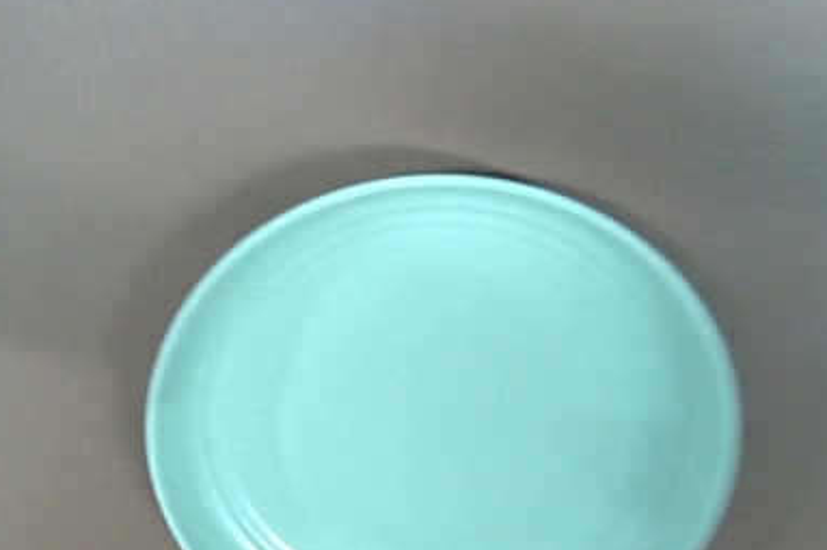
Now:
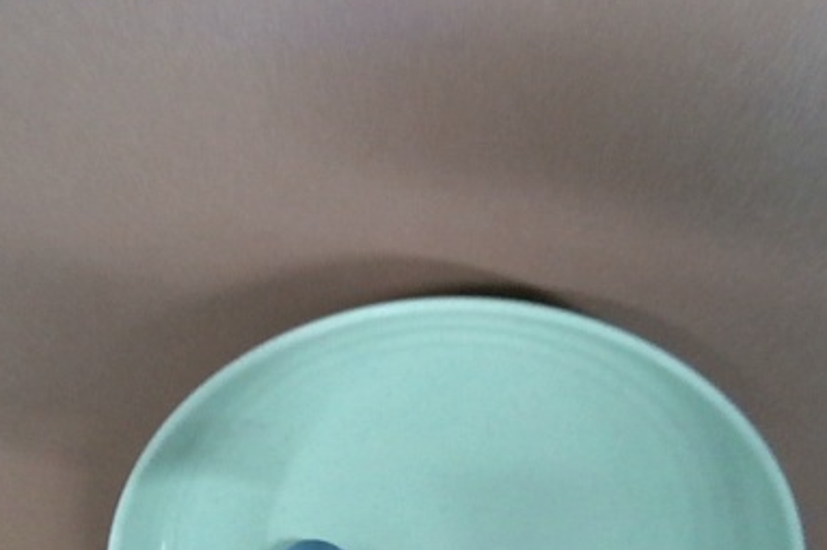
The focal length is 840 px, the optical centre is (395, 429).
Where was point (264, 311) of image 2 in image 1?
[284, 193]
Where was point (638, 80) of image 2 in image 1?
out of view
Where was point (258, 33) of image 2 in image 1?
out of view
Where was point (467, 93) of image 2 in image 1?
[460, 4]
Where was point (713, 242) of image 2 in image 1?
[665, 139]
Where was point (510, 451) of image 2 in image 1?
[491, 321]
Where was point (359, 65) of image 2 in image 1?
out of view
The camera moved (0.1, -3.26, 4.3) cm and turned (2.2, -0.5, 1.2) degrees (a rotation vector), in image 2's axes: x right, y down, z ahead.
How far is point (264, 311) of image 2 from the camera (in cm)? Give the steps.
Match in image 1: (284, 193)
Lens distortion: small
Corrected for the turn = (284, 193) rotated by (-2.2, 0.5, -1.2) degrees = (288, 230)
Disparity in y = 230 - 311 = -81 px
Pixels from centre = 230 - 429 = -199 px
Depth = (focal length * move down - pixels from centre * move ahead) / disparity = (840 * (-3.26) - (-199) * 4.3) / (-81) = (-2738.4 - (-855.7)) / (-81) = -1882.7 / (-81) = 23.2 cm
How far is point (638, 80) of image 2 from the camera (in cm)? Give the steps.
Match in image 1: out of view, so can't triangulate
Depth by eye ≈ 20.0 cm
